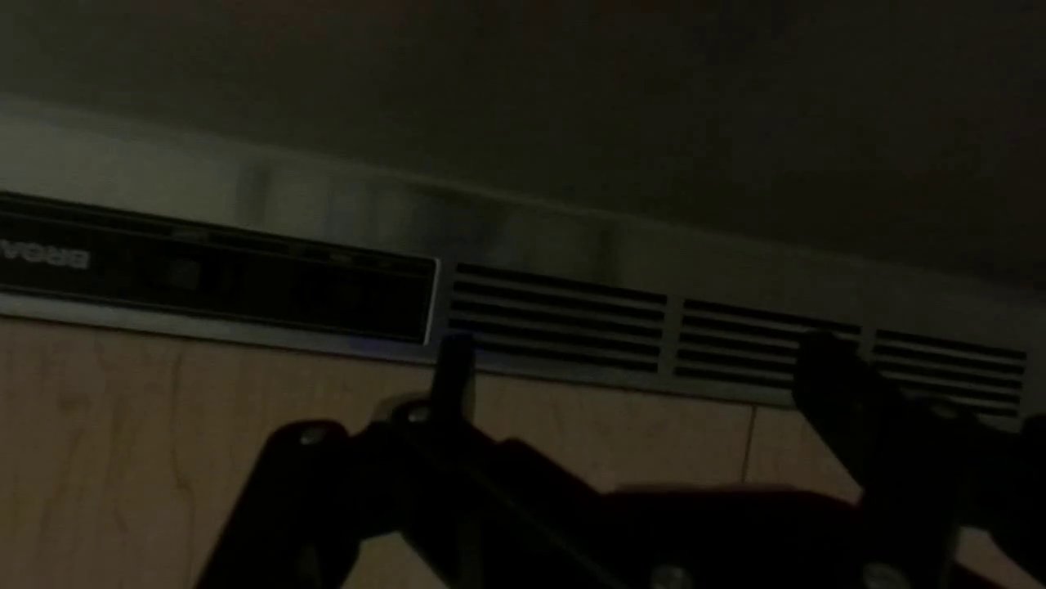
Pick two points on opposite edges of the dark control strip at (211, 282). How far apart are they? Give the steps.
True size ≈ 2.9 cm
Endpoints: (206, 317), (220, 226)
Size in pixels = sqrt((220 - 206)^2 + (317 - 226)^2) = 92 px
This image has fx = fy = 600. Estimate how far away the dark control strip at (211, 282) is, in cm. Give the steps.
Depth = focal length * true size / size in pixels = 600 * 2.9 / 92 = 18.9 cm
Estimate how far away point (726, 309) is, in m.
0.234
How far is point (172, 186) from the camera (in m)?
0.188
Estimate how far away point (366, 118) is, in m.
0.172
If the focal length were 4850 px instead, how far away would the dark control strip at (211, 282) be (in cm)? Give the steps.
Depth = focal length * true size / size in pixels = 4850 * 2.9 / 92 = 152.9 cm
